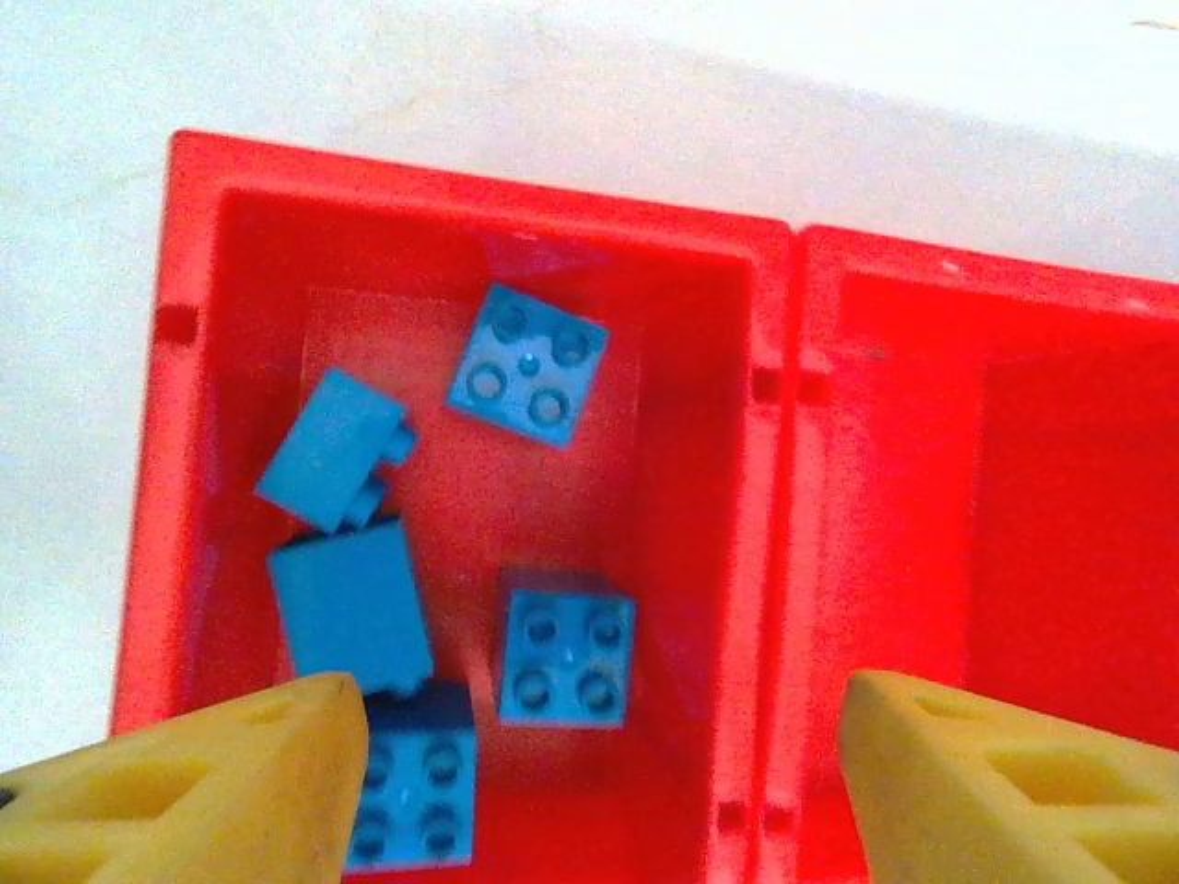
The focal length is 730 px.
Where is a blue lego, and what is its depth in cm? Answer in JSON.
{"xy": [529, 360], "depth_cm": 17.4}
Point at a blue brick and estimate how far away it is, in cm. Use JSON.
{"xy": [345, 590], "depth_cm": 17.3}
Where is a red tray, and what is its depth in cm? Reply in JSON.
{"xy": [940, 501], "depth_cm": 24.1}
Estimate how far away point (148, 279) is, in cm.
19.6
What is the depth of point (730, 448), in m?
0.152
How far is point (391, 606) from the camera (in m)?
0.175
